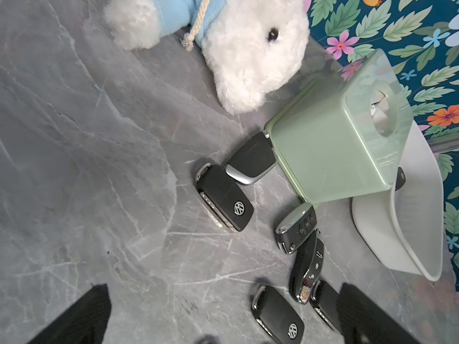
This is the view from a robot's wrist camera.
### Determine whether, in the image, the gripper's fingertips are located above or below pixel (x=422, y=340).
above

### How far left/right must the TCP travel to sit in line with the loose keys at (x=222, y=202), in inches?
0.2 left

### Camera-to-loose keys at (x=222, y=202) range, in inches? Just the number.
8.7

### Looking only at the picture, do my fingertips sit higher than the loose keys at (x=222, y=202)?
no

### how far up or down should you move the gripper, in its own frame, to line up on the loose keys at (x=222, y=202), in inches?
1.7 down

